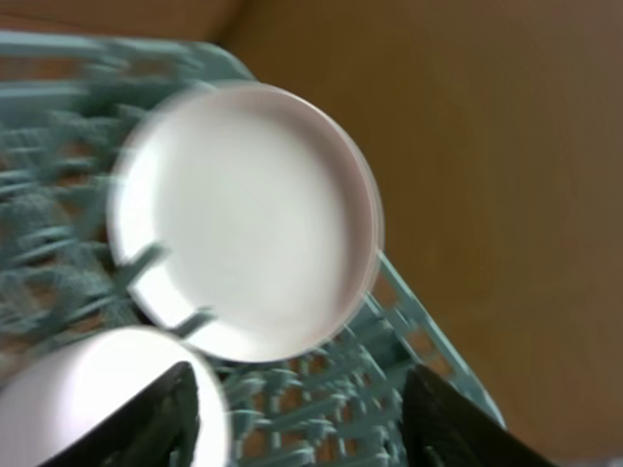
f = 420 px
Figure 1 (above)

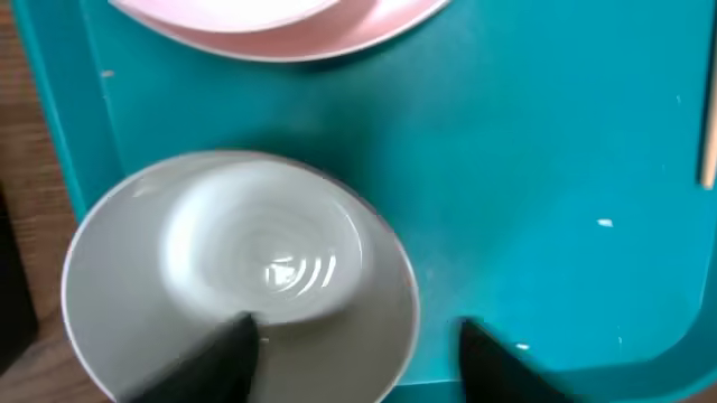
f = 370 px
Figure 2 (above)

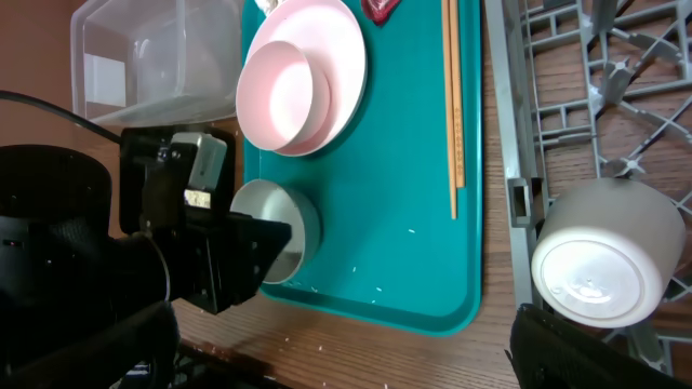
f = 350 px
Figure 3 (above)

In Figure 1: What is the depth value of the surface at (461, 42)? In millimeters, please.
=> around 483 mm
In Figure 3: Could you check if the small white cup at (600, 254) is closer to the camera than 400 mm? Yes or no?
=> yes
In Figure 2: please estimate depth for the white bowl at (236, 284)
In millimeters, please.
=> around 168 mm
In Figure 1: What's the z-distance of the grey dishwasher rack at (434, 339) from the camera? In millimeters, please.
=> around 421 mm
